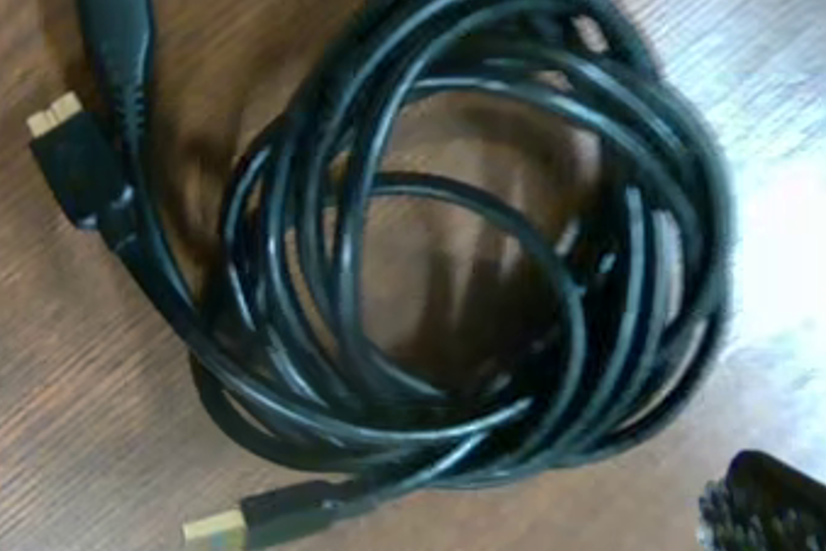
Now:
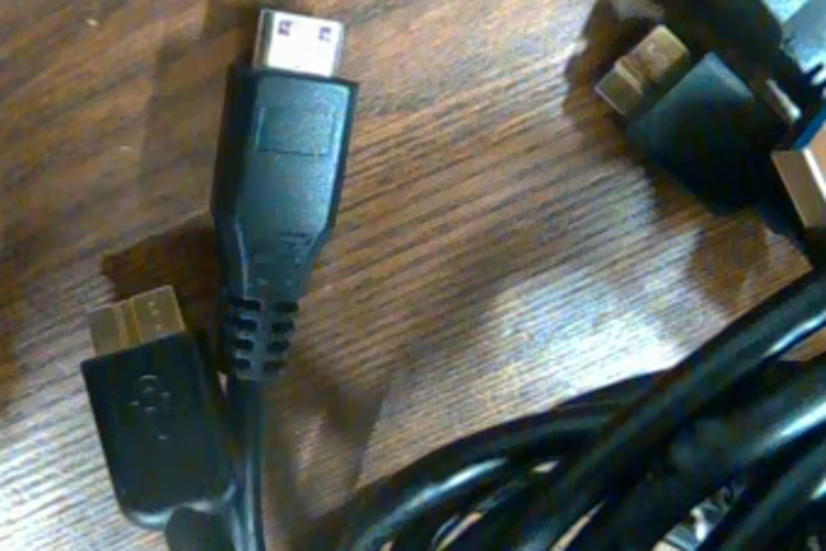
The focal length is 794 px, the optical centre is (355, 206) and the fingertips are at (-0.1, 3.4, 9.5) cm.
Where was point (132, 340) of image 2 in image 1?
[57, 123]
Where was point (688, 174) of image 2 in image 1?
out of view
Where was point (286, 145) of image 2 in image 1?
out of view
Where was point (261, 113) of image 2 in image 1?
out of view
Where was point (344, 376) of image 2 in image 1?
[202, 130]
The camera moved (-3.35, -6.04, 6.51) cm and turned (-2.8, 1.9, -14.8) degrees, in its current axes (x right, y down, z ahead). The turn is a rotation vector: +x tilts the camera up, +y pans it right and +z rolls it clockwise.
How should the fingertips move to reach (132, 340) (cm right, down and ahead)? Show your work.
Same point in image 1: (57, 123)
Lens distortion: small
With the camera's turn undone = (57, 123) rotated by (2.8, -1.9, 14.8) degrees = (61, 4)
Disparity in y = 4 - 340 = -336 px
Pixels from centre = 4 - 206 = -202 px
Depth = (focal length × move down - pixels from centre × move ahead) / disparity = (794 × (-6.04) - (-202) × 6.51) / (-336) = (-4795.76 - (-1315.02)) / (-336) = -3480.74 / (-336) = 10.4 cm
Right of the camera = (x - centre x) × depth / focal length = (132 - 355) × 10.4 / 794 = -2.9 cm
Down from the camera = (y - centre y) × depth / focal length = (340 - 206) × 10.4 / 794 = 1.8 cm
From the fingertips = (right, down, depth) - fingertips = (-2.9, 1.8, 10.4) - (-0.1, 3.4, 9.5) = (-2.8, -1.6, 0.9) cm
Is that point where the fingertips would close? maybe
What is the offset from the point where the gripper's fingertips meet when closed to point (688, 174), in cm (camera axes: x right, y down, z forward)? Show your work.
Same point in image 1: out of view, so can't triangulate
Depth ≈ 10.6 cm
Right of the camera = (x - centre x) × depth / focal length = (688 - 355) × 10.6 / 794 = 4.4 cm
Down from the camera = (y - centre y) × depth / focal length = (174 - 206) × 10.6 / 794 = -0.4 cm
From the fingertips = (right, down, depth) - fingertips = (4.4, -0.4, 10.6) - (-0.1, 3.4, 9.5) = (4.5, -3.8, 1.1) cm
Is that point where the fingertips would close? no
